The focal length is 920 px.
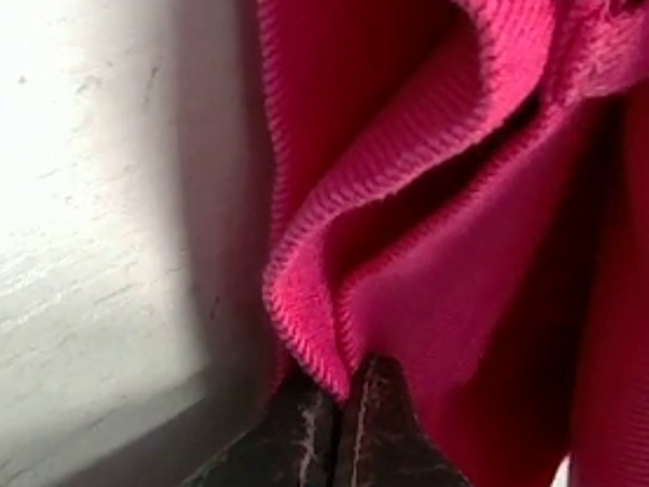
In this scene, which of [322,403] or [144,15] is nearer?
[144,15]

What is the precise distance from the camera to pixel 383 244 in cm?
12.8

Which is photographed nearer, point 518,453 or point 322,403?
point 322,403

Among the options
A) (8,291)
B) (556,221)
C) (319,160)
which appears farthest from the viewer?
(556,221)

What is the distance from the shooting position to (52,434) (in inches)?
4.06

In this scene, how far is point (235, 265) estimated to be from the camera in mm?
125

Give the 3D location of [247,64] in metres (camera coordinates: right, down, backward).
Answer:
(-0.009, -0.022, -0.113)

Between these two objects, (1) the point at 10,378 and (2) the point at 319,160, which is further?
(2) the point at 319,160

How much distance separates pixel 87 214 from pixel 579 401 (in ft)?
0.28

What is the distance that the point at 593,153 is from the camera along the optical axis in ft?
0.45

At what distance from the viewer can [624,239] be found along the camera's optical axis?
0.426ft

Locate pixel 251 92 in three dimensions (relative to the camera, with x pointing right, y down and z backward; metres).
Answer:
(-0.009, -0.019, -0.116)

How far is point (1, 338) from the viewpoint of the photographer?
92 mm

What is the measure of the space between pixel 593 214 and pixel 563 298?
1.7cm

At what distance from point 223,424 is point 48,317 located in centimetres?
4.4

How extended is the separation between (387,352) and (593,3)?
0.06m

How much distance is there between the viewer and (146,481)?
12.2 centimetres

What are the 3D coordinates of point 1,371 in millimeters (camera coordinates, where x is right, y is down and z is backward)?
(-32, 13, -94)

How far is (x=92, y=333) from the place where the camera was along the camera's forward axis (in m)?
0.10

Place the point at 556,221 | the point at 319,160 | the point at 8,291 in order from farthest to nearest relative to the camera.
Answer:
the point at 556,221, the point at 319,160, the point at 8,291

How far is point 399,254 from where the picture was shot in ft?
0.40

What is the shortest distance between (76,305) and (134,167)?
0.053ft
